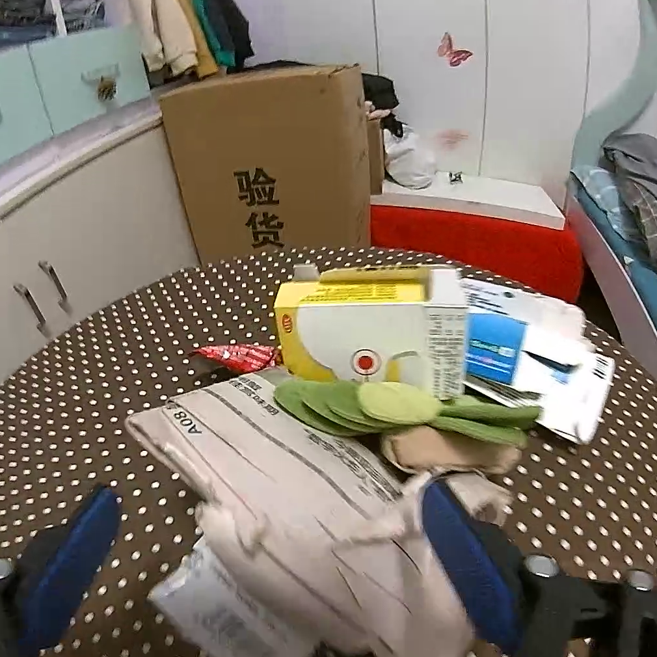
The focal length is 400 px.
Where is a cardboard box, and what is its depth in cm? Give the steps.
Pixel: (371, 324)
Edge pixels: (276, 327), (465, 333)
Apparent size = √((465 − 276)² + (333 − 327)²) = 189 px
Physical size ≈ 9.2 cm
Depth = focal length × physical size / apparent size = 400 × 9.2 / 189 = 19.5 cm
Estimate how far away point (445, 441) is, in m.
0.151
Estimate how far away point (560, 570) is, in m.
0.060
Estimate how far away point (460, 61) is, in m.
0.970
